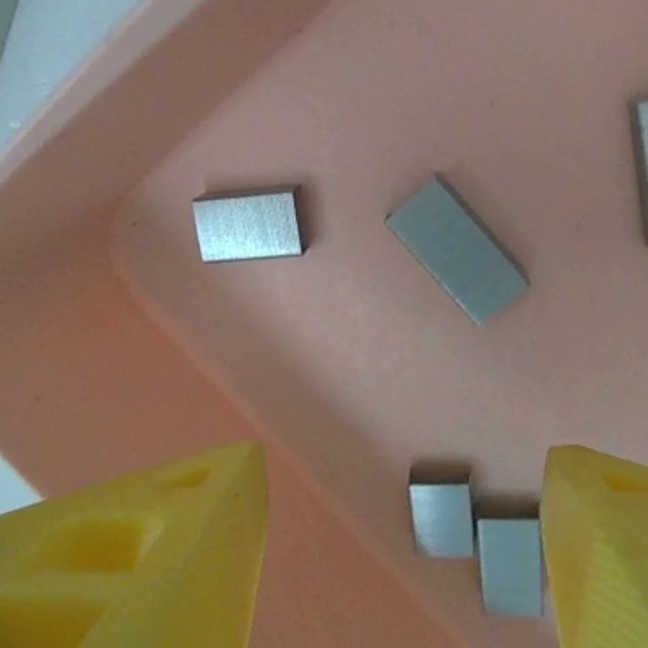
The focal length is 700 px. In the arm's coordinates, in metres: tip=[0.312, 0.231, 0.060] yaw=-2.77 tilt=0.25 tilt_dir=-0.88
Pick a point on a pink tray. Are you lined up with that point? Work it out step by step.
Pink tray: pixel (27, 333)
Spot straight below the gripper: (421, 347)
Gap right in the picture: about -0.065 m
Gap up in the picture: about 0.010 m
Picture right, in the arm's axes = (cos(yaw), sin(yaw)) = (cos(-2.77), sin(-2.77)) = (-0.932, -0.363)
Picture up, in the arm's axes = (-sin(yaw), cos(yaw)) = (0.363, -0.932)
Move = gap right * picture right + gap up * picture up = -0.065 * (-0.932, -0.363) + 0.010 * (0.363, -0.932) = (0.064, 0.014) m
Goal = tip + move = (0.312, 0.231) + (0.064, 0.014) = (0.376, 0.245) m
Distance to move = sqrt(0.064^2 + 0.014^2) = 0.066 m
Lined up (within 0.02 m)? 0.066 >= 0.02, so no
